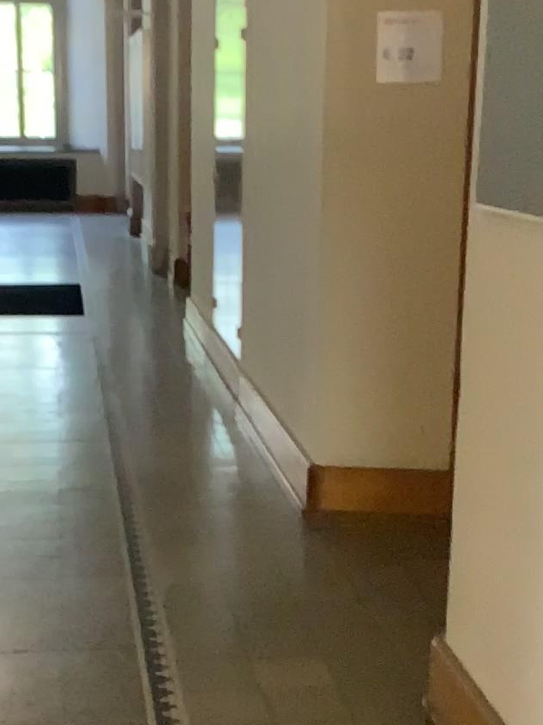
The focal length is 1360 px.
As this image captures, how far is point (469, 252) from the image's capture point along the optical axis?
3.07m

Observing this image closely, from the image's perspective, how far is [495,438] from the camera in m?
2.92

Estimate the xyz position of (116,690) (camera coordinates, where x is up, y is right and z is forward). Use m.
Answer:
(-0.83, -0.39, 3.39)

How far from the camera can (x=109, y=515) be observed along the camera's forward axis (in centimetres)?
482

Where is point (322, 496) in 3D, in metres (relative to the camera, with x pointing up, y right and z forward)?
(-0.48, 0.18, 4.88)

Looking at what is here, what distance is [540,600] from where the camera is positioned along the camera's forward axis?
102 inches

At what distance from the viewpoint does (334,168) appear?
4.62 metres

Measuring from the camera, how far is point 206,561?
14.3 feet

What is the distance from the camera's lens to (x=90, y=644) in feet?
12.1

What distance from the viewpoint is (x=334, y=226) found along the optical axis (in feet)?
15.3

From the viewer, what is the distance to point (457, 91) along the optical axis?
182 inches
